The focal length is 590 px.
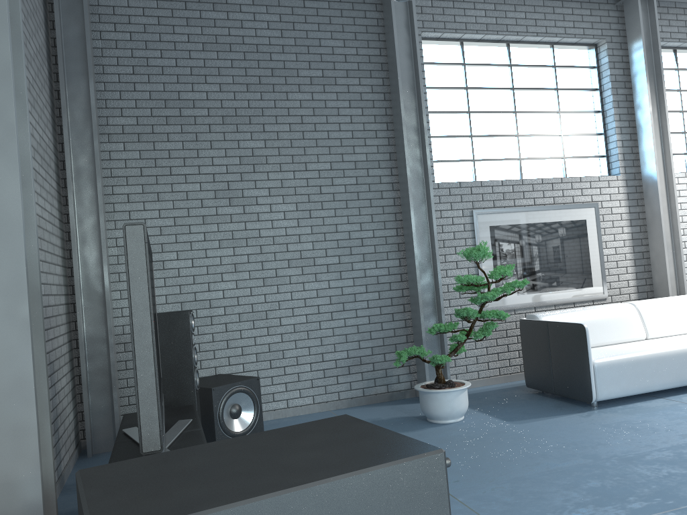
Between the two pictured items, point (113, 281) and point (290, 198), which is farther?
point (290, 198)

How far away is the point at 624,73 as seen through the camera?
6.49 metres

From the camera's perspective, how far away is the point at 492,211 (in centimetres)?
589

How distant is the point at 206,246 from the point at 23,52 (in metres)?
3.06

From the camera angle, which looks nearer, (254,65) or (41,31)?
(41,31)

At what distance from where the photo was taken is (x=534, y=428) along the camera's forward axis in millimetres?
4164

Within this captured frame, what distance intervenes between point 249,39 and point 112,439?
3550 mm

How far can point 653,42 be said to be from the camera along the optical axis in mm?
6342

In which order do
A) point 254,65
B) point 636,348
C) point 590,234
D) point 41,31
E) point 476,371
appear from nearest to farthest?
point 41,31 → point 636,348 → point 254,65 → point 476,371 → point 590,234

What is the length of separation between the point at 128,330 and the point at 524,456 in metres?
3.18

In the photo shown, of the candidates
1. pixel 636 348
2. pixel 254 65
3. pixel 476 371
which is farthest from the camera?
pixel 476 371

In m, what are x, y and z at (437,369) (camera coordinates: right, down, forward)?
(0.73, 0.88, 4.65)

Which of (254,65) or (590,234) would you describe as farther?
(590,234)

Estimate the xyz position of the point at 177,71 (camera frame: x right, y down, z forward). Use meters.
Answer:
(-1.42, -1.59, 5.10)

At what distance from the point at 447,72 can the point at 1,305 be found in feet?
16.9

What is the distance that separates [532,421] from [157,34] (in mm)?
4347

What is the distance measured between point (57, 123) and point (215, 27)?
61.5 inches

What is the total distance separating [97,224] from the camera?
4.64 metres

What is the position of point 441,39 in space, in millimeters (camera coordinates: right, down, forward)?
(996, -2213, 6030)

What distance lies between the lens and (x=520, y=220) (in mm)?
5990

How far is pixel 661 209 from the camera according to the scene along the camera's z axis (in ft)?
20.2

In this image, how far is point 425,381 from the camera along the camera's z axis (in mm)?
5311

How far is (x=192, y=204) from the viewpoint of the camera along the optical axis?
507 cm
